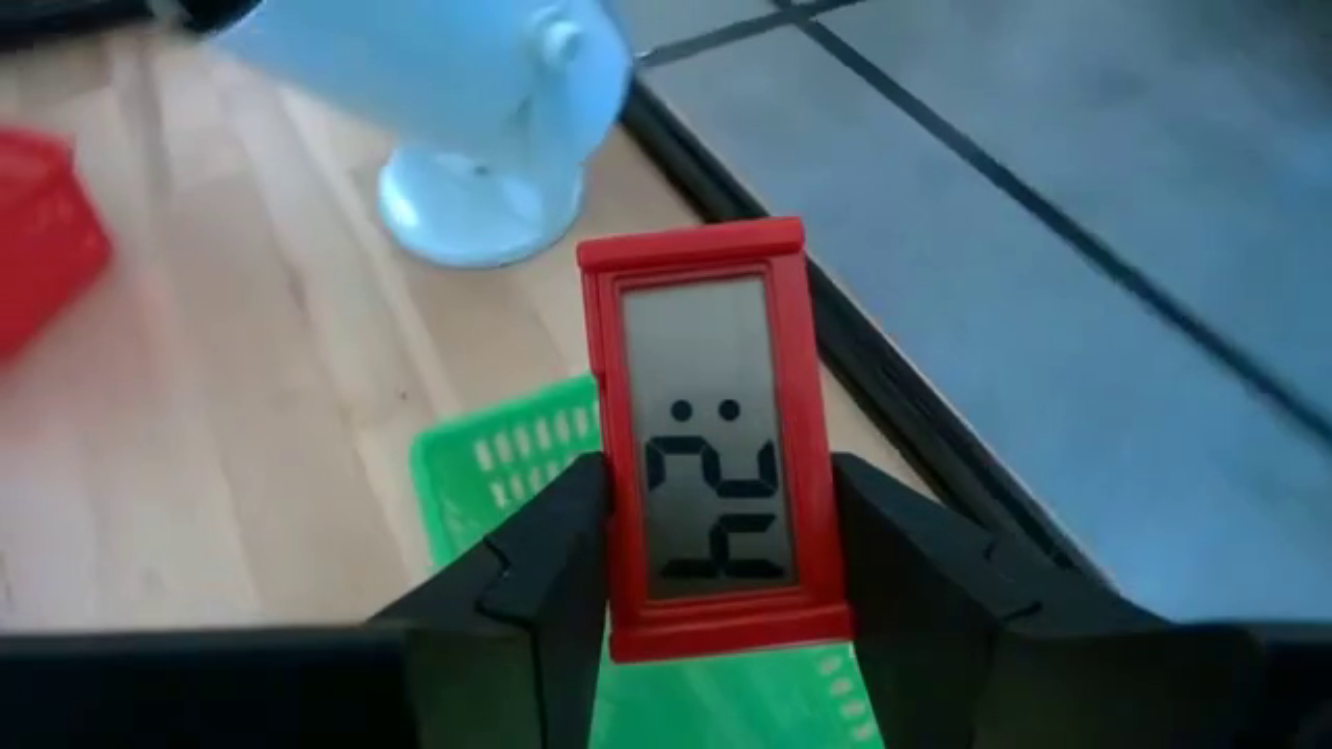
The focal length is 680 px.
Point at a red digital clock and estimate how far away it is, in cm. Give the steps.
Location: (723, 548)
Opposite edges: (683, 229), (732, 650)
Apparent span = sqrt((732 - 683)^2 + (650 - 229)^2) = 424 px
Physical span: about 6.1 cm
Distance from the camera = focal length * physical span / apparent span = 680 * 6.1 / 424 = 9.8 cm
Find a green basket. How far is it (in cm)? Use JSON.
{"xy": [779, 698], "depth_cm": 22.3}
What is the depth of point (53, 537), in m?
0.248
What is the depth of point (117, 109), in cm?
37.9
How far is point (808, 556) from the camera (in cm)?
9.6
